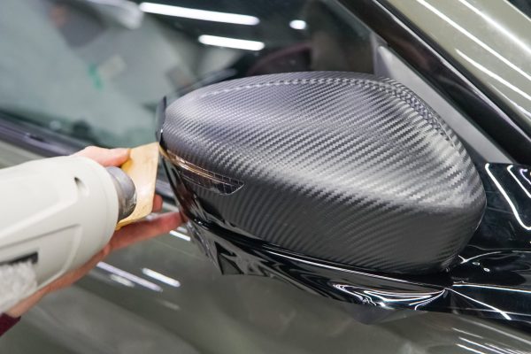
How long would the carbon fiber mirror cover be if I held it up to a ruler, in centimetres? Return JSON.
=> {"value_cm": 23.1}
